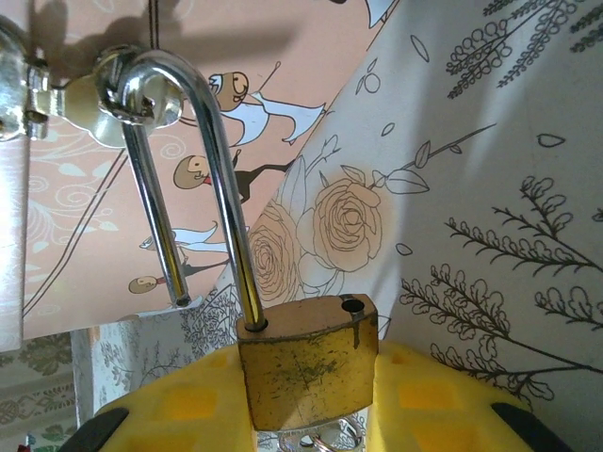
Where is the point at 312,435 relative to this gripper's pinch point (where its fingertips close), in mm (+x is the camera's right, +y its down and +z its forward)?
(1, 19, 1)

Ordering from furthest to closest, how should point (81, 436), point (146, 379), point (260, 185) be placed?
point (146, 379)
point (260, 185)
point (81, 436)

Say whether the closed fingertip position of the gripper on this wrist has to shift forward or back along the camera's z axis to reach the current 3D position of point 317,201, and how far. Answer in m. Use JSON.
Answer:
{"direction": "forward", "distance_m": 0.019}

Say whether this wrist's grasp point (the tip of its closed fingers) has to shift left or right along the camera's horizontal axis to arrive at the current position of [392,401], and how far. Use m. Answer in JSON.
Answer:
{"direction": "right", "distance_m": 0.017}

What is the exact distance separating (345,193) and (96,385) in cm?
40.6

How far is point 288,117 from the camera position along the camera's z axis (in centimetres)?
10.1

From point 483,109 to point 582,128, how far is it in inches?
0.70

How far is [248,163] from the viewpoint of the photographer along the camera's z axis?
0.359ft

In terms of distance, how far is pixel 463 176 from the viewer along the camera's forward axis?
7.7 cm

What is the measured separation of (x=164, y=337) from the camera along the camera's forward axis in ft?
0.719

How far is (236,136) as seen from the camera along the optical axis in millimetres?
101

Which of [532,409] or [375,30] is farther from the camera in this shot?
[375,30]

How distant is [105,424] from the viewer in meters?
0.061

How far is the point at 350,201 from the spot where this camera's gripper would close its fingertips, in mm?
45

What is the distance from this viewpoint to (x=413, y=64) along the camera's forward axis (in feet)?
0.281

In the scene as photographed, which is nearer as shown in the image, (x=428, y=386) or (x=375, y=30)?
(x=428, y=386)

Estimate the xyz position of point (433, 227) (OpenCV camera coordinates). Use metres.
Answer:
(0.029, 0.000, 0.083)

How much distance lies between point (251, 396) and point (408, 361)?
3.5 centimetres

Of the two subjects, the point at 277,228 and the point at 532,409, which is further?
the point at 277,228

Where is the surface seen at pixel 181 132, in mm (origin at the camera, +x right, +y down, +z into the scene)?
(-31, -24, 93)

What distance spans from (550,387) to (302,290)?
0.231 feet

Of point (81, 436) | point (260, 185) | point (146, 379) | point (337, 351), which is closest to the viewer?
point (81, 436)

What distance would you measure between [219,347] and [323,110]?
11.5 centimetres

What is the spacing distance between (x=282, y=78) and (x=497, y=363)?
0.260ft

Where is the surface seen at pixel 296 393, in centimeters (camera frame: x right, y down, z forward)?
(-0.2, 3.6, 7.8)

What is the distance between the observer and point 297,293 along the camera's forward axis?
12.2 centimetres

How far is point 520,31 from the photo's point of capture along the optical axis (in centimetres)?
6.8
